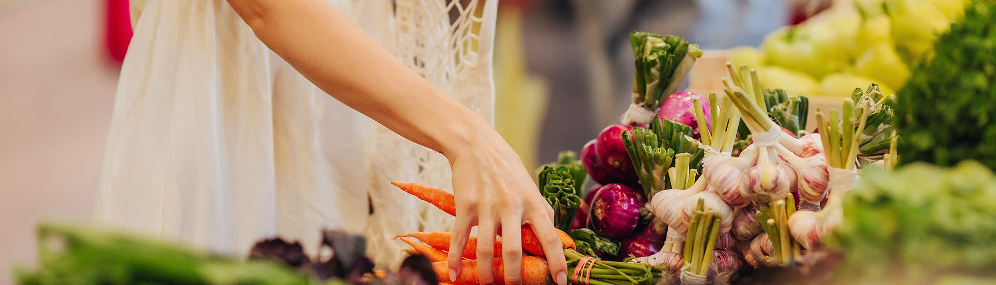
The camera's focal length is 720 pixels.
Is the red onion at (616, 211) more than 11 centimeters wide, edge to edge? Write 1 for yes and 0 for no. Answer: 0
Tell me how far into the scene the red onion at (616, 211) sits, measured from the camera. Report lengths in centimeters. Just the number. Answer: 74.4
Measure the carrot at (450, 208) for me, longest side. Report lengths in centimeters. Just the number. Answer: 21.1
